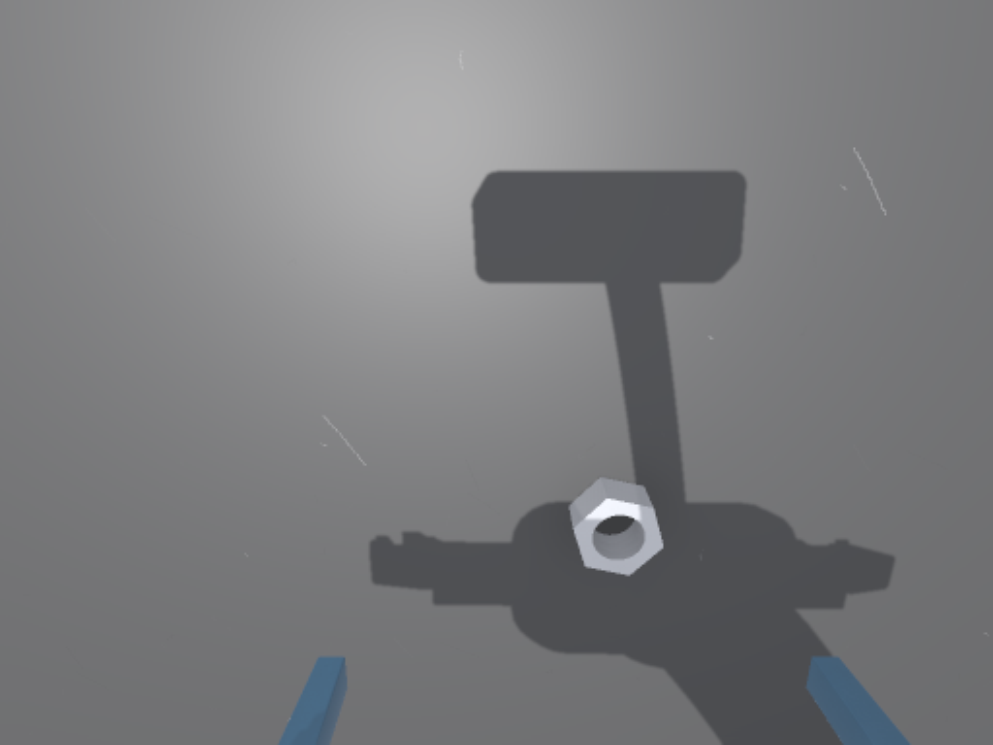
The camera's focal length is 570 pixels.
**State the lateral offset of the point at (49, 247) with respect to the gripper tips. Report lengths in cm. Digits only. Count right as positive.**
-15.1

**State the lateral offset of the nut with respect to the gripper tips. Report lengths in cm. Digits only. Count right as positive.**
2.3

**State the lateral offset of the point at (794, 493) with respect to the gripper tips. Report lengths in cm. Digits only. Use signs: + is right.**
7.9

**State the lateral offset of the point at (832, 482) with respect to the gripper tips. Report lengths in cm. Digits only. Count right as positive.**
9.1

**What forward distance along the gripper's axis separates the fingertips from the nut in cm? Digits only.**
5.6

**how far do I still have to push forward to be even with the point at (49, 247)
Report lengths in cm. Digits only.**
6.2

